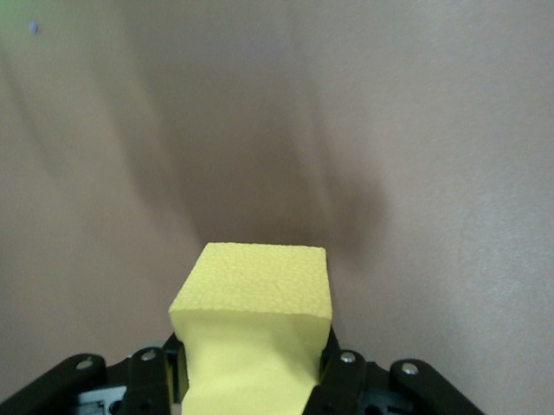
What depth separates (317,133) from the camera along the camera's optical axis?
0.556 feet

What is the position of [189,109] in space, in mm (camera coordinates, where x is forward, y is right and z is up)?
(188, -51, 57)

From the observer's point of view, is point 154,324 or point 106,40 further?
point 154,324

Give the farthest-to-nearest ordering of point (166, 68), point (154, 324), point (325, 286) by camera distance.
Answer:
point (154, 324), point (166, 68), point (325, 286)

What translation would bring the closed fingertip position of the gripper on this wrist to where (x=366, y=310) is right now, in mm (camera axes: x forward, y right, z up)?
(20, 58, 7)

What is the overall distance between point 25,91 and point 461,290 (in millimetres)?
291

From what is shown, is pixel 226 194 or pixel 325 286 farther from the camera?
pixel 226 194

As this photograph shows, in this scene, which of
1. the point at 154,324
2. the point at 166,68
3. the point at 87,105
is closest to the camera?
the point at 166,68

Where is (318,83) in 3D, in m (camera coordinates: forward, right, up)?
(0.163, 0.019, 0.062)

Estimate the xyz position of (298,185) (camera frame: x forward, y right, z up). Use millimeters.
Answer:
(179, 10, 14)

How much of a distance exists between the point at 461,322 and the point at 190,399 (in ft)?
0.443

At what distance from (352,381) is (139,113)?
181 millimetres

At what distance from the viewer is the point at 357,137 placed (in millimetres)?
164

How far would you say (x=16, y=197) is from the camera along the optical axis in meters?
0.248

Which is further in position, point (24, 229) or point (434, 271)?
point (24, 229)

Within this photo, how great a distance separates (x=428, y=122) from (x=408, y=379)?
109 millimetres

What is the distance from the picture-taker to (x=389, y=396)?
0.340ft

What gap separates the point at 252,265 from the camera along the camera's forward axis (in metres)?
0.142

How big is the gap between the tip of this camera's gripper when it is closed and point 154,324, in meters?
0.108

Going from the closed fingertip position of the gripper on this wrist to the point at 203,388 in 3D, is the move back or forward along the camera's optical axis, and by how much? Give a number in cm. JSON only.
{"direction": "back", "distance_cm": 3.7}

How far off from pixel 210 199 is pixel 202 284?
0.250ft

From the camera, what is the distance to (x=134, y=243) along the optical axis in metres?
0.224

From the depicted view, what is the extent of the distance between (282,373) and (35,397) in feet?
0.246

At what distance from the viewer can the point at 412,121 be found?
0.507ft

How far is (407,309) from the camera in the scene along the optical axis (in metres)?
0.177

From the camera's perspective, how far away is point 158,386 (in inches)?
3.59

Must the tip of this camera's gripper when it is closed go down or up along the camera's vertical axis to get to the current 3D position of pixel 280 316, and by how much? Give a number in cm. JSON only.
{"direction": "up", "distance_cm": 2.6}
